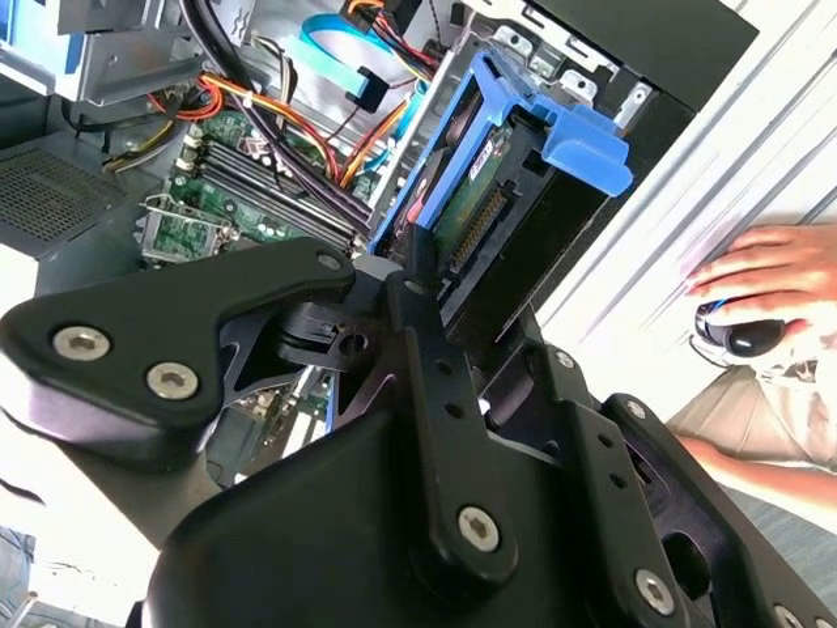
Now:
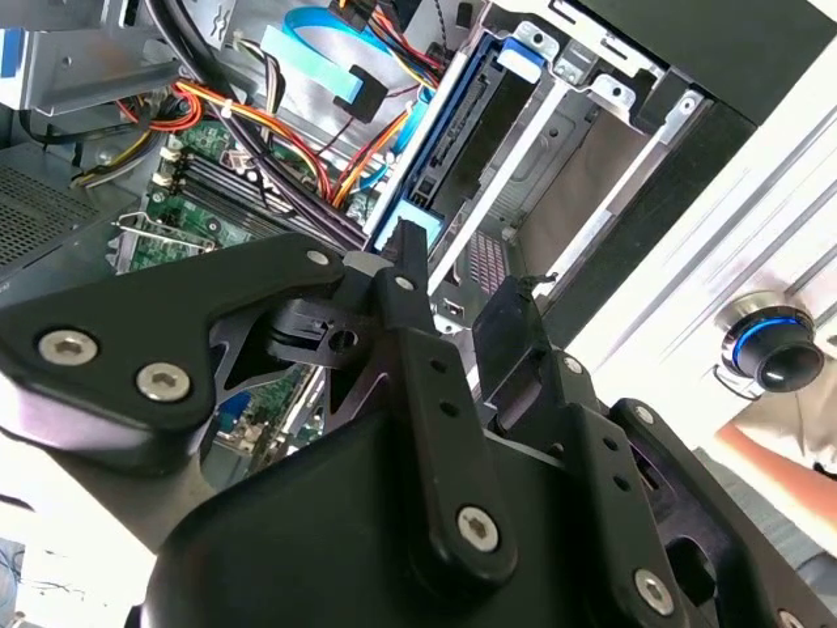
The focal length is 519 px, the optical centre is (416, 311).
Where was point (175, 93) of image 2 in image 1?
[199, 86]
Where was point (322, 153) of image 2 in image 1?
[330, 140]
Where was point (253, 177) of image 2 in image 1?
[267, 161]
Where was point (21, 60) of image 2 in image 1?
[80, 59]
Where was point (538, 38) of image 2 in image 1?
[514, 39]
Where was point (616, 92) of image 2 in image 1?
[581, 85]
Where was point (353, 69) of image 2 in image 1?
[361, 70]
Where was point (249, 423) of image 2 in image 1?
[261, 391]
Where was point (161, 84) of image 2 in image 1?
[186, 77]
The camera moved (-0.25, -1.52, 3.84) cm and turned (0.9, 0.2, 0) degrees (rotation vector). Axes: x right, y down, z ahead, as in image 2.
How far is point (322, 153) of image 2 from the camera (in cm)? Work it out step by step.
Match in image 1: (330, 140)
Lens distortion: small
With the camera's turn undone = (330, 140) rotated by (-0.9, -0.2, 0) degrees = (329, 149)
Disparity in x = 329 - 322 = 7 px, too small to triangulate
Estimated depth ≈ 37.1 cm
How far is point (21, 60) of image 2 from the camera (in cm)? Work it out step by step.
Match in image 1: (80, 59)
Lens distortion: small
With the camera's turn undone = (80, 59) rotated by (-0.9, -0.2, 0) degrees = (80, 68)
Disparity in x = 80 - 21 = 59 px
Pixels from centre = 80 - 416 = -336 px
Depth = (focal length · move right - pixels from centre · move ahead) / disparity = (519 · (-0.25) - (-336) · 3.84) / 59 = (-129.75 - (-1290.24)) / 59 = 1160.49 / 59 = 19.7 cm
